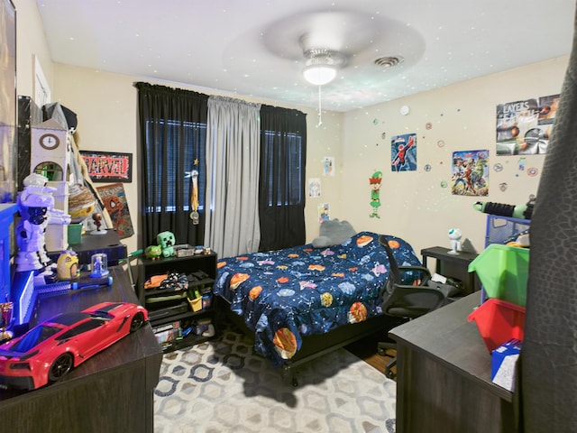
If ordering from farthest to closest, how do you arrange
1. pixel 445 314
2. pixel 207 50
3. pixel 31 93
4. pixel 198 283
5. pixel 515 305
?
pixel 198 283
pixel 207 50
pixel 31 93
pixel 445 314
pixel 515 305

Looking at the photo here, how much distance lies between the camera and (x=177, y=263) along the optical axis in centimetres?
311

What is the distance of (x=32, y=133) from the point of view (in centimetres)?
155

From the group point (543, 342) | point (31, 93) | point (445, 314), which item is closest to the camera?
point (543, 342)

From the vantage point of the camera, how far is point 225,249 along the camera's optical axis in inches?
146

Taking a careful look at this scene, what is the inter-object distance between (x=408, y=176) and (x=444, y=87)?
0.98 meters

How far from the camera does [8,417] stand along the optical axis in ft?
2.26

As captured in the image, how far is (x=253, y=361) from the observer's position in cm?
258

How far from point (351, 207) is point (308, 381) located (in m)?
2.62

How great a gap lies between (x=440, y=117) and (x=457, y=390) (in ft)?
9.87

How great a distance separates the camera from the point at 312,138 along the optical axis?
169 inches

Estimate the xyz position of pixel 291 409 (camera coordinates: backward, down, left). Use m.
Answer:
(-2.05, 1.22, -0.02)

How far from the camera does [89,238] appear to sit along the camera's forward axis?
2098mm

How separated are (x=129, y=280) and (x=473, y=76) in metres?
3.33

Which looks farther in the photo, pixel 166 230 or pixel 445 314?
pixel 166 230

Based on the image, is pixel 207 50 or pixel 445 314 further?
pixel 207 50

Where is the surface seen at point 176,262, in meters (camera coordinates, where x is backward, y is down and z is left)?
(-3.09, 0.44, 1.07)

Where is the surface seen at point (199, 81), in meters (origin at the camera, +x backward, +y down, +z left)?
(-3.23, -1.35, 0.89)

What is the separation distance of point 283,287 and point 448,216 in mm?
1980

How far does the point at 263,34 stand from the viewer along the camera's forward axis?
2209 millimetres

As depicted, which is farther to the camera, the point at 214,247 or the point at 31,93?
the point at 214,247

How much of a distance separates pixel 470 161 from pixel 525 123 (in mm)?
540

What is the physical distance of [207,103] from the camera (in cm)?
345
